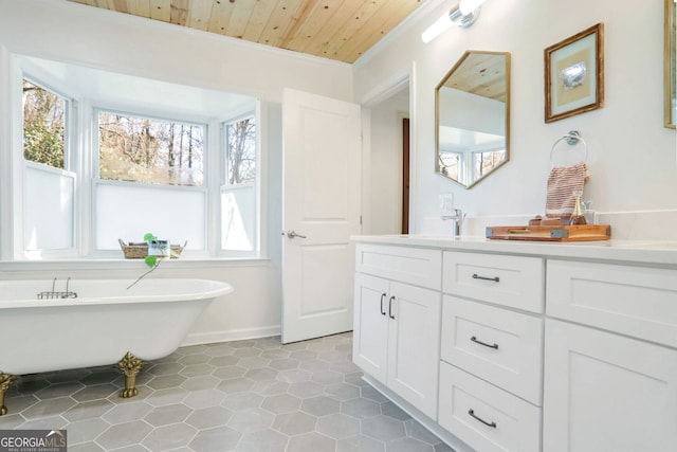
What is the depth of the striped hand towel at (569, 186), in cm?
151.4
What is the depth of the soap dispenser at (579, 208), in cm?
143.6
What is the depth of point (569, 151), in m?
1.541
